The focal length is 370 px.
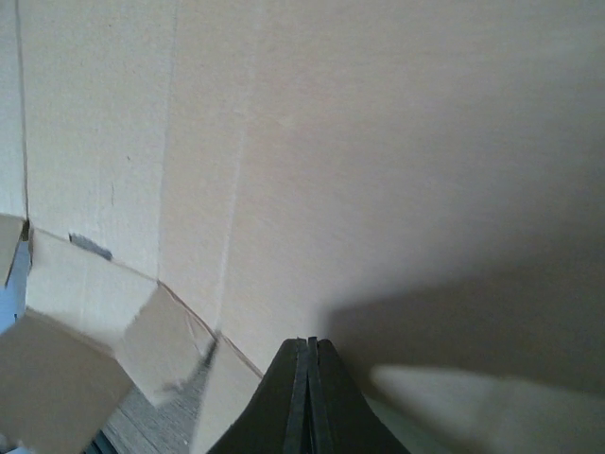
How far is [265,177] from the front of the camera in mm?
105

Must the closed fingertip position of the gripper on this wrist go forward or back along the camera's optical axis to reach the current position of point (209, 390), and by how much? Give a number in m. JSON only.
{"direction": "forward", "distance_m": 0.045}

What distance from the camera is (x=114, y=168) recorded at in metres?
0.171

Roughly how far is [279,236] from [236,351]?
0.048 meters

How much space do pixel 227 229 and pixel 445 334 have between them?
0.243 ft

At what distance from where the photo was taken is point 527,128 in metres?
0.058

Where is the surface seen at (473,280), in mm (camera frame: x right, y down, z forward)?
(32, 10, 68)

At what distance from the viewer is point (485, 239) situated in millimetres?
65

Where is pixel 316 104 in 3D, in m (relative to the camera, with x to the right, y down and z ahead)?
(0.004, -0.029, 0.088)

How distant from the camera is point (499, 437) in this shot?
2.67 inches

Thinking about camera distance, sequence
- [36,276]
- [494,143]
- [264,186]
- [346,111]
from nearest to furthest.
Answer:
[494,143]
[346,111]
[264,186]
[36,276]

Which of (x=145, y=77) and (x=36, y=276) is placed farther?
(x=36, y=276)

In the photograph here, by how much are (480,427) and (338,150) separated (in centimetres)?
6.4

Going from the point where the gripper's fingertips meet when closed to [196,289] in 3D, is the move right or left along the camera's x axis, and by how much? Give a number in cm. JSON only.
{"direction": "left", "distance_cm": 4.1}

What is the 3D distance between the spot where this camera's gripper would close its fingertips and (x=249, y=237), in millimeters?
40

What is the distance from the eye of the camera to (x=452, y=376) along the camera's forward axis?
0.073 m

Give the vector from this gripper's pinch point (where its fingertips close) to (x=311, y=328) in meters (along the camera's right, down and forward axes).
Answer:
(0.001, -0.007, 0.004)

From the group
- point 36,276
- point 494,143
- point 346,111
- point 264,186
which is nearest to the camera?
point 494,143

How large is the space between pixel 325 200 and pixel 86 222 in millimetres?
164

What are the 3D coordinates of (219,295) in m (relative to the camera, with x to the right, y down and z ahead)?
(-0.028, 0.024, 0.128)

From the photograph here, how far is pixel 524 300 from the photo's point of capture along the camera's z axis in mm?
62

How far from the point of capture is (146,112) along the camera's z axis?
0.146 meters

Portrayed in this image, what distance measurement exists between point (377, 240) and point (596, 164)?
0.040 metres

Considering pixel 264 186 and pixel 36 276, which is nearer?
pixel 264 186

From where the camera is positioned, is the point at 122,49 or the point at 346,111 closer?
the point at 346,111

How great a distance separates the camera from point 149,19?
139mm

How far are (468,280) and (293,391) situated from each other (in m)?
0.039
